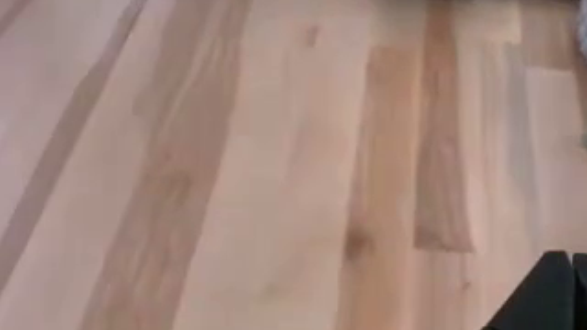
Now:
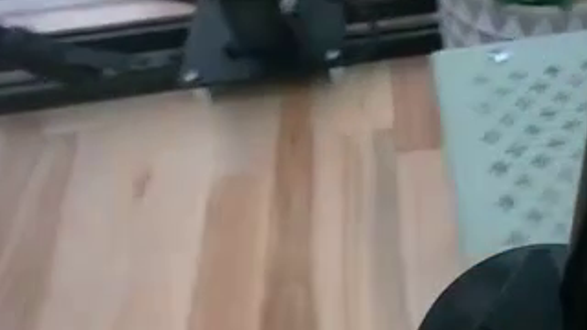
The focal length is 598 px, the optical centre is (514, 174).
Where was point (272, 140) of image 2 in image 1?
[420, 29]
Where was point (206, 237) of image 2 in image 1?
[368, 90]
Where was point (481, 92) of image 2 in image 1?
out of view
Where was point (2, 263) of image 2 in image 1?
[193, 69]
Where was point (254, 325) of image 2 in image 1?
[411, 165]
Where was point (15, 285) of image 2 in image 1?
[206, 89]
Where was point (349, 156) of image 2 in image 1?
[486, 58]
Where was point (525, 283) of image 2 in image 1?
on the gripper
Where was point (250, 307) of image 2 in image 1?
[408, 151]
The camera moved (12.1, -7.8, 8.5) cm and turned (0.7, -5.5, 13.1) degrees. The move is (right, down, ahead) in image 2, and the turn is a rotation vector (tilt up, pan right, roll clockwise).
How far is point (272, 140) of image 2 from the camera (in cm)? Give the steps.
Same point in image 1: (420, 29)
Lens distortion: small
With the camera's turn undone = (420, 29) rotated by (-0.7, 5.5, -13.1) degrees = (449, 57)
Disparity in x = 449 - 272 = 177 px
Pixels from centre = 449 - 514 = -65 px
Depth = (focal length × move right - pixels from centre × move ahead) / disparity = (598 × 12.1 - (-65) × 8.5) / 177 = (7235.8 - (-552.5)) / 177 = 7788.3 / 177 = 44.0 cm
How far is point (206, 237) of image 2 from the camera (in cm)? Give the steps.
Same point in image 1: (368, 90)
Lens distortion: small
With the camera's turn undone = (368, 90) rotated by (-0.7, 5.5, -13.1) degrees = (413, 127)
Disparity in x = 413 - 206 = 207 px
Pixels from centre = 413 - 514 = -101 px
Depth = (focal length × move right - pixels from centre × move ahead) / disparity = (598 × 12.1 - (-101) × 8.5) / 207 = (7235.8 - (-858.5)) / 207 = 8094.3 / 207 = 39.1 cm
